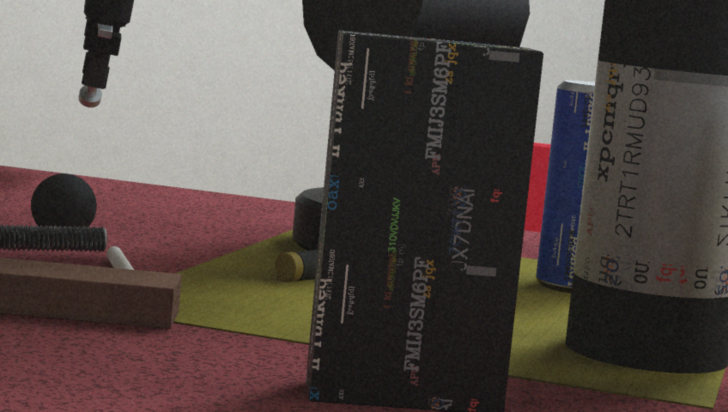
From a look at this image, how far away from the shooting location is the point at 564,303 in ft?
3.244

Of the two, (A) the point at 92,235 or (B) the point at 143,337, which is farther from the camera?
(A) the point at 92,235

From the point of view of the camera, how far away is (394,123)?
0.690m

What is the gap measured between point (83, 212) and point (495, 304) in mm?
412

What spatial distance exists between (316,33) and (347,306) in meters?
0.418

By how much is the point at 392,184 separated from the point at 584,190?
19.2 cm

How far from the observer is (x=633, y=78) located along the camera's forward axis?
0.816 meters

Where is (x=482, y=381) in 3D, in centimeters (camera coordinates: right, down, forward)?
(5.3, 7.8, 71.0)

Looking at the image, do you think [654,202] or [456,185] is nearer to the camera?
[456,185]

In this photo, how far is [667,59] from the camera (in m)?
0.806

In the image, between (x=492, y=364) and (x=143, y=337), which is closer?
(x=492, y=364)

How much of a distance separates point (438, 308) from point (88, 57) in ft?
2.196

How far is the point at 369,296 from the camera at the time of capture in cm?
70.0

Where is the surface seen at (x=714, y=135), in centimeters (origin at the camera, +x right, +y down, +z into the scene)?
(17.8, -3.6, 81.0)

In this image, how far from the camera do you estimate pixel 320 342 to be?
27.61 inches

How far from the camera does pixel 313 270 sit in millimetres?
975

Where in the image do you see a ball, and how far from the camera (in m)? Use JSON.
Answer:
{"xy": [63, 202], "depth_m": 1.030}

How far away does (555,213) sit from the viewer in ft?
3.358
